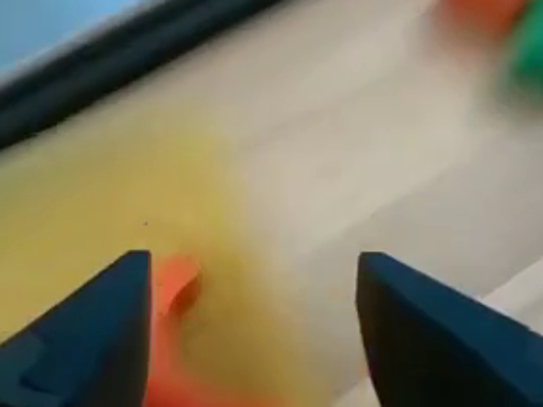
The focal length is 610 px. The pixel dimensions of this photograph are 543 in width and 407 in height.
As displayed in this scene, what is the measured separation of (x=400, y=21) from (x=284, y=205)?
3.90 inches

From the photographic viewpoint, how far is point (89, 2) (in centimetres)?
121.7

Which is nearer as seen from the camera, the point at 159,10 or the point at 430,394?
the point at 430,394

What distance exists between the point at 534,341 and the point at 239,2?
0.212 metres

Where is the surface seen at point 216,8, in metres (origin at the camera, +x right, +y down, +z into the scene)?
(-0.024, -0.083, 0.256)

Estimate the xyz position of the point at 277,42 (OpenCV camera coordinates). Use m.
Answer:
(0.002, -0.069, 0.264)

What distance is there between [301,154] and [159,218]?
0.204 feet

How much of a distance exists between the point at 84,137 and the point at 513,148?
17.2cm

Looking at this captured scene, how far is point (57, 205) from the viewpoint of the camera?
9.14 inches

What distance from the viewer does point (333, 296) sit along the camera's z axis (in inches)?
9.12

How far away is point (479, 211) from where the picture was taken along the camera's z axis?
248 millimetres

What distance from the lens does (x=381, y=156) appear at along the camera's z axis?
0.825ft

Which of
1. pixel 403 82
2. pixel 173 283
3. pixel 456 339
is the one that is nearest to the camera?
pixel 456 339

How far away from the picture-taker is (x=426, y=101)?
261 mm

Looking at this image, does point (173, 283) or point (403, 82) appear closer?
point (173, 283)

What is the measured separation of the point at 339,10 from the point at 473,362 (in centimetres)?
22.4

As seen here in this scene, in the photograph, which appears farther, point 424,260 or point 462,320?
point 424,260

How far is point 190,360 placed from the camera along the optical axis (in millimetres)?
219

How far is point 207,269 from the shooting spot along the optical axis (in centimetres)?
23.0

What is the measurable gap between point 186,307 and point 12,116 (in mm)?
104

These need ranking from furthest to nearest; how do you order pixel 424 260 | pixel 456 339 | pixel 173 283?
1. pixel 424 260
2. pixel 173 283
3. pixel 456 339

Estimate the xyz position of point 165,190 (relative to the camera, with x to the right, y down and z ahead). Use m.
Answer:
(-0.042, -0.005, 0.238)

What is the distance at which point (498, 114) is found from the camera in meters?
0.262
